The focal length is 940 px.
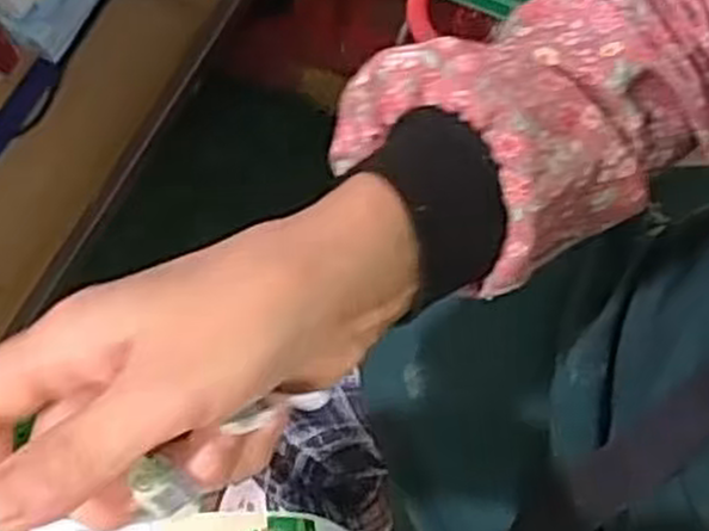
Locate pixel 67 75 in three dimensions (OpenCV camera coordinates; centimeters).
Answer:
(-38.1, -25.3, 124.8)

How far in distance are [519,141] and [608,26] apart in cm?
7.0

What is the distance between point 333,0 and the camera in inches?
53.57

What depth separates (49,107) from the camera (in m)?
1.265

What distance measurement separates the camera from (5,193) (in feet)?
3.887

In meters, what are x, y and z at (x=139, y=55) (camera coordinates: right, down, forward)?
(-0.297, -0.291, 1.293)

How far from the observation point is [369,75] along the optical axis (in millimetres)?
328

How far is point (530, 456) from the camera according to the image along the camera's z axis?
51.0 cm

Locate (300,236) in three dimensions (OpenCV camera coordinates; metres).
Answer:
(-0.016, -0.009, 0.275)

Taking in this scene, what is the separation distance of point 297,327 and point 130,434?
0.054 meters

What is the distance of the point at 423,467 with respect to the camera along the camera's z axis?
54.9 centimetres

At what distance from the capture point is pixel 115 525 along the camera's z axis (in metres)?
0.289

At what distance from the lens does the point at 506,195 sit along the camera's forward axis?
1.017 ft

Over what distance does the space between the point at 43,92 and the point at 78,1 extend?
144mm

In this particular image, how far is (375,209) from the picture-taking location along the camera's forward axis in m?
0.285

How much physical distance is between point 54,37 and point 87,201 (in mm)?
216

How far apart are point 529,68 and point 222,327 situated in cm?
14.0

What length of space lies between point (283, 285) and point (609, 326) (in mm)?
281
